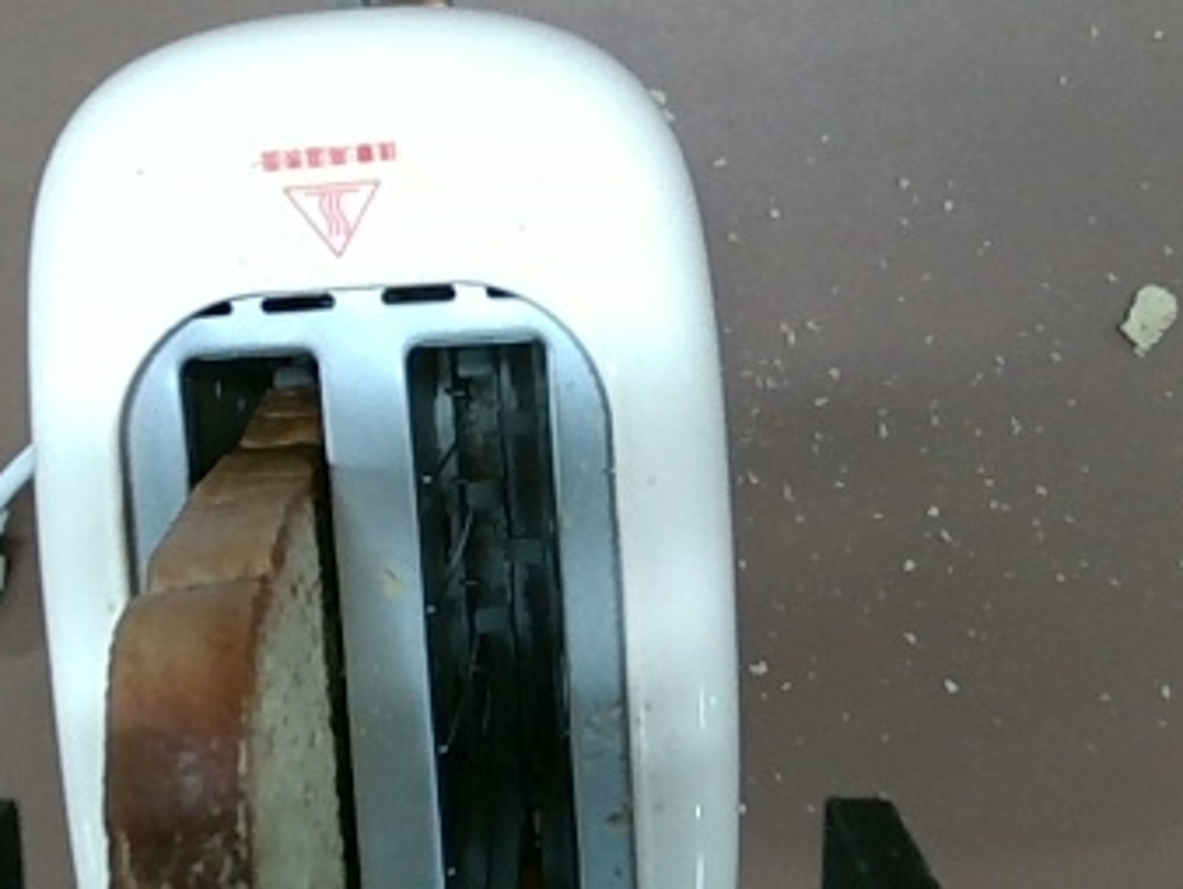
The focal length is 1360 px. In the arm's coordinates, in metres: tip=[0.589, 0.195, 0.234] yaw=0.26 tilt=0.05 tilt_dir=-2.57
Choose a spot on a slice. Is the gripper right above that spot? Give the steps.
Slice: pixel (225, 810)
Spot straight below the gripper: (484, 582)
Gap right in the picture ≈ -0.028 m
Gap up in the picture ≈ -0.003 m
Picture right, in the arm's axes = (cos(yaw), sin(yaw)) = (cos(0.26), sin(0.26)) = (0.966, 0.257)
Picture up, in the arm's axes = (-sin(yaw), cos(yaw)) = (-0.257, 0.966)
Move = gap right · picture right + gap up · picture up = -0.028 · (0.966, 0.257) + (-0.003) · (-0.257, 0.966) = (-0.026, -0.010) m
Target = tip + move = (0.589, 0.195) + (-0.026, -0.010) = (0.563, 0.185) m
Length of the move = √((-0.026)² + (-0.010)²) = 0.028 m
Lined up (within 0.02 m)? 0.028 ≥ 0.02, so no
